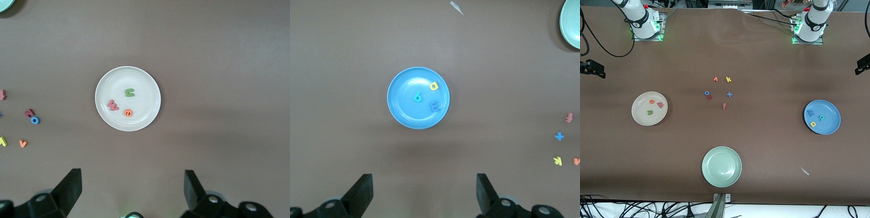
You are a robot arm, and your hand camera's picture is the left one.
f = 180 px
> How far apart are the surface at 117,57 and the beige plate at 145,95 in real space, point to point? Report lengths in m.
0.141 meters
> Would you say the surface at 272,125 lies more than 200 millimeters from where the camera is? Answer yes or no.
yes
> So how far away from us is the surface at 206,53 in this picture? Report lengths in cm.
51.0 centimeters
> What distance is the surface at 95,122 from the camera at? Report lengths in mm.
576 millimeters
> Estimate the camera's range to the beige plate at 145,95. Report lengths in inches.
21.3 inches
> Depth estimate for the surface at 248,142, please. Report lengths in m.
0.572 meters
